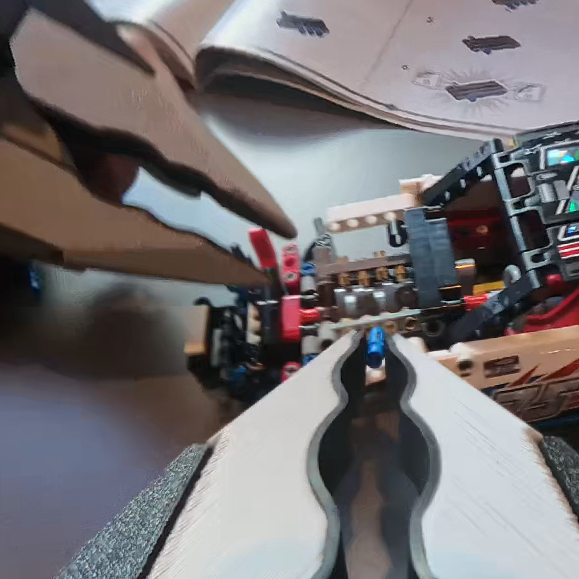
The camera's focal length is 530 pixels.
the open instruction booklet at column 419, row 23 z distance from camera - 0.381 m
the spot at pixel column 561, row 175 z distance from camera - 0.182 m
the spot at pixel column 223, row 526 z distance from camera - 0.076 m
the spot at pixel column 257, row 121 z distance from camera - 0.369 m
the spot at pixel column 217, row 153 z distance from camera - 0.194 m
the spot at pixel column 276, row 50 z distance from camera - 0.355 m
